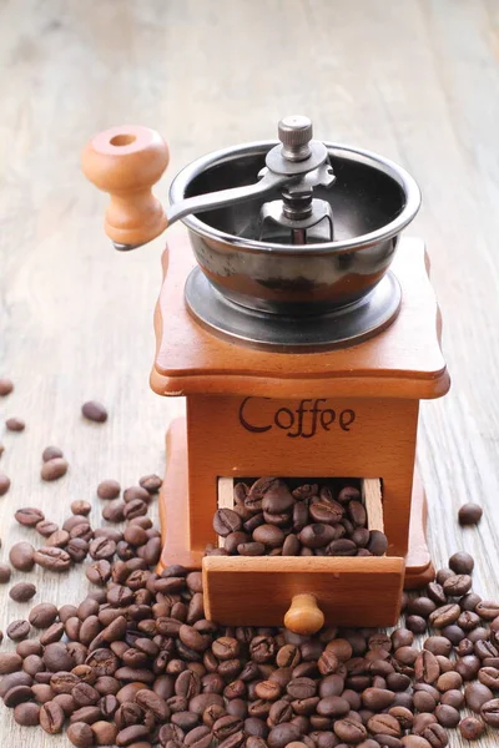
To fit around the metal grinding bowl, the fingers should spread 8.2 centimeters.
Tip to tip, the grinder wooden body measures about 15.1 centimeters.
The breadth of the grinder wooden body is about 9.2 centimeters.
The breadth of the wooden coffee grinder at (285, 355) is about 10.8 centimeters.
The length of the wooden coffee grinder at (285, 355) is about 18.1 centimeters.
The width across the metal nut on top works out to 1.2 centimeters.
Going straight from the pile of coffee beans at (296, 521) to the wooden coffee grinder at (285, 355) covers 6.2 centimeters.
